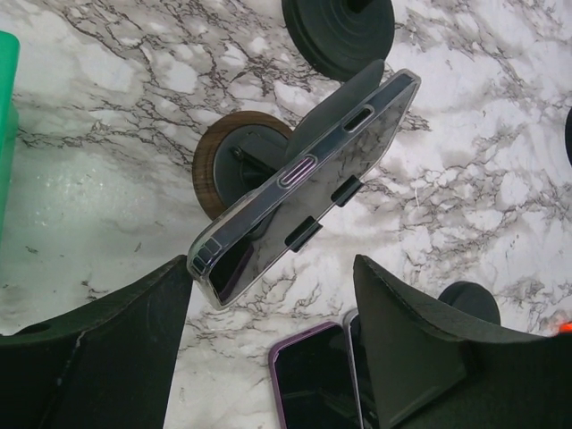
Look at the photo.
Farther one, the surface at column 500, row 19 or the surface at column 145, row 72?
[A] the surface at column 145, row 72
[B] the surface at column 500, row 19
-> [B] the surface at column 500, row 19
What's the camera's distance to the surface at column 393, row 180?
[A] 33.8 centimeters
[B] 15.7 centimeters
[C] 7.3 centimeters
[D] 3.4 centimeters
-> [A] 33.8 centimeters
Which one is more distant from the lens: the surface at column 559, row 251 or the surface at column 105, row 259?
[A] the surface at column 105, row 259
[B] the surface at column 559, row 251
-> [B] the surface at column 559, row 251
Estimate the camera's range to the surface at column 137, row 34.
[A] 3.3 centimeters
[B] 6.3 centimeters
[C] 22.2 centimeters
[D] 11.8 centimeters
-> [C] 22.2 centimeters
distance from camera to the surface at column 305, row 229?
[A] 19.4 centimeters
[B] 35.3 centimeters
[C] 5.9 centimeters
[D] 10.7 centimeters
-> [A] 19.4 centimeters
